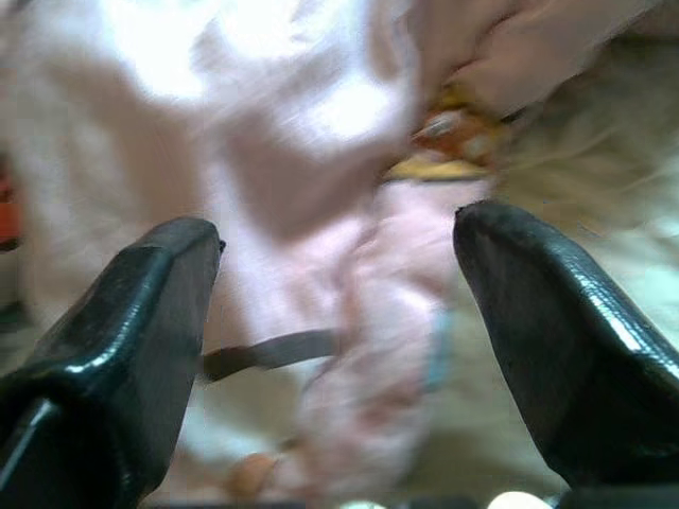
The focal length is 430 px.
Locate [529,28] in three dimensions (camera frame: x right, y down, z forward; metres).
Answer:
(0.079, -0.091, 0.169)

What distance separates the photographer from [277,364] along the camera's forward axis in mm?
149

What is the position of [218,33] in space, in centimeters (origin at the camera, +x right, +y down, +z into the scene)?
(-4.3, -8.0, 15.3)

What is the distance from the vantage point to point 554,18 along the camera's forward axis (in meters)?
0.165

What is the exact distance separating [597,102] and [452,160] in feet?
0.307

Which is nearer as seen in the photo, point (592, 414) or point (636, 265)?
point (592, 414)

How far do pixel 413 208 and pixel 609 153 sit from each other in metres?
0.105

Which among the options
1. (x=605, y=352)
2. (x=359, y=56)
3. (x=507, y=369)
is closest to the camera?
(x=605, y=352)

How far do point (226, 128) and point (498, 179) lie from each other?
11.9cm

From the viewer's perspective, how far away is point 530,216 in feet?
0.263

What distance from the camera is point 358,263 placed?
158 millimetres

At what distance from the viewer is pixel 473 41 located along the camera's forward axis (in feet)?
0.584

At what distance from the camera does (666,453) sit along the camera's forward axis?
52 millimetres

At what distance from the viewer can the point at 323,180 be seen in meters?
0.167

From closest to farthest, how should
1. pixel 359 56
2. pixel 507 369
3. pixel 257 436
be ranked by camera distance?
1. pixel 507 369
2. pixel 257 436
3. pixel 359 56

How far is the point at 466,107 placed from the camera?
7.49 inches

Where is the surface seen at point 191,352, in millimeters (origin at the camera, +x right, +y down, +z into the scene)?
(-28, 20, 83)

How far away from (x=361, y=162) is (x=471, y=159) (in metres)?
0.052

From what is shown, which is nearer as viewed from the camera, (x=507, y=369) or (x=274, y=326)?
(x=507, y=369)

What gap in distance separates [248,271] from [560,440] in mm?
113

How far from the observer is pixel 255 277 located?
6.10 inches

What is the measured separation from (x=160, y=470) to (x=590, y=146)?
21.6 cm

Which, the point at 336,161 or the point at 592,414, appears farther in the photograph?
the point at 336,161
